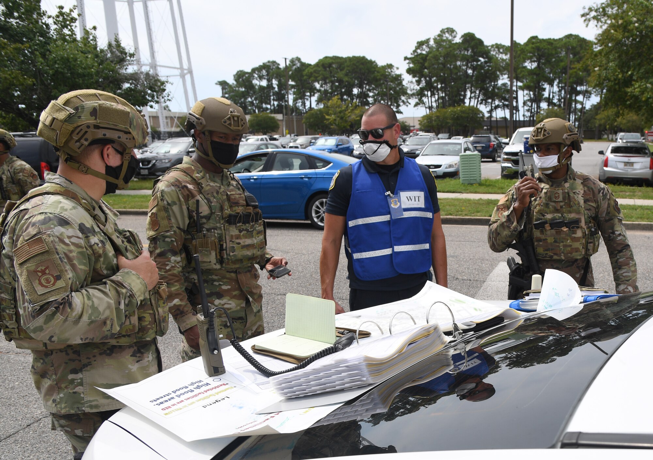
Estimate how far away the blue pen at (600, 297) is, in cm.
222.7
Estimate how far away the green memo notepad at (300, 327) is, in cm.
189.4
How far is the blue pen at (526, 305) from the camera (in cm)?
229.3
